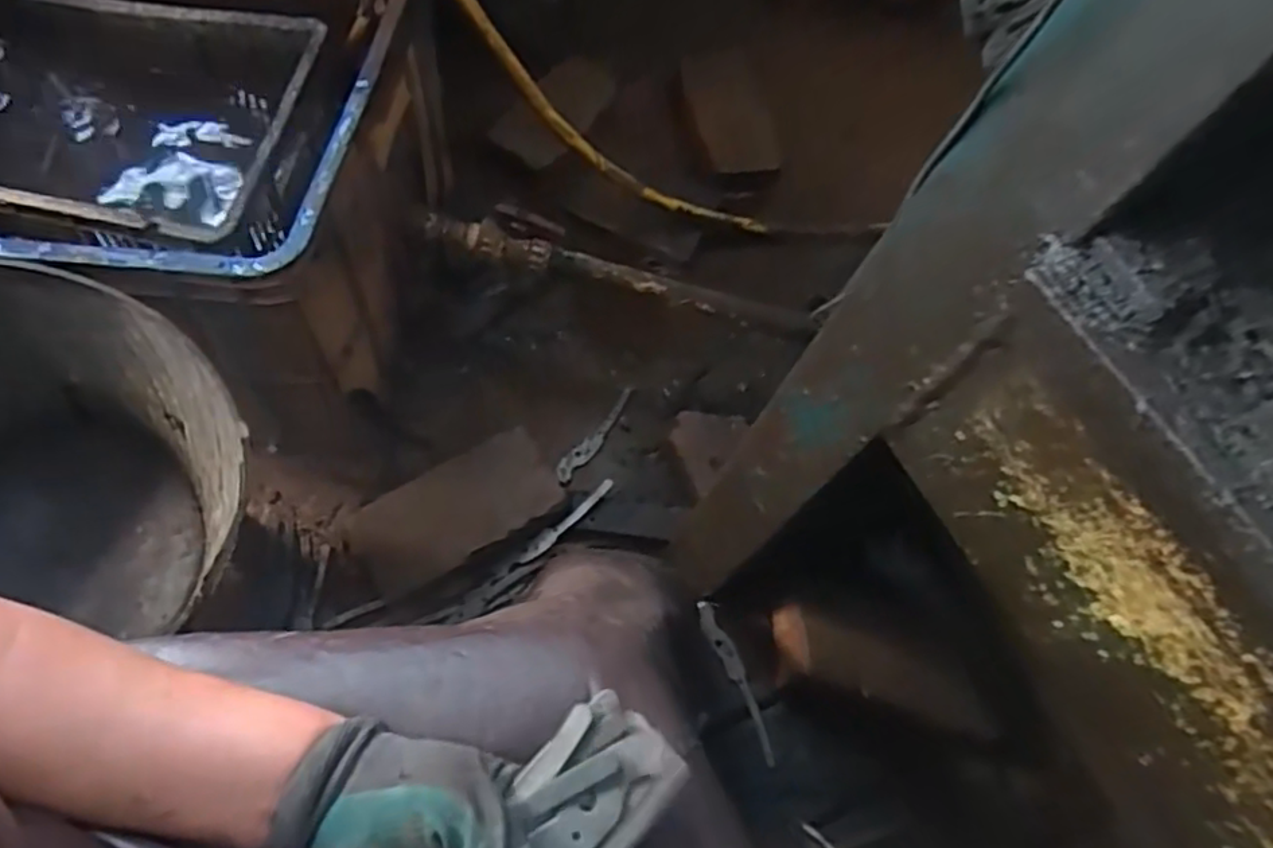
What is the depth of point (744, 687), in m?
0.850
